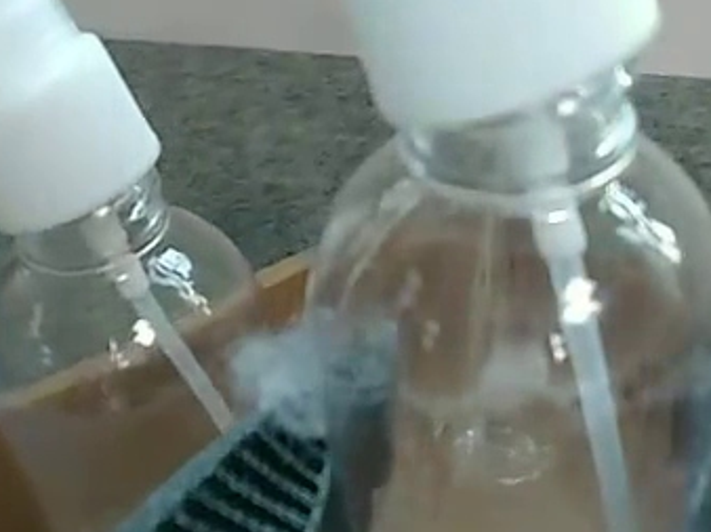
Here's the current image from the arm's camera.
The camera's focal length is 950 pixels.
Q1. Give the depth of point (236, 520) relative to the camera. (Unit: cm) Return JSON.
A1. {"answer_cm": 10.1}

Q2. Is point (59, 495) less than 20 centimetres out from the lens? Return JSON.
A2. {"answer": true}

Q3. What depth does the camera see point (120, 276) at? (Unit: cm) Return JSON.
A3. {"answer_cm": 12.8}

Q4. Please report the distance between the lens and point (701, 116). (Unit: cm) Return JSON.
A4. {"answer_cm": 32.1}

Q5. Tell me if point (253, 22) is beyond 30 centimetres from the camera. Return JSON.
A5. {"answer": true}

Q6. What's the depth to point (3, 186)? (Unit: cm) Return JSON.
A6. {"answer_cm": 11.6}

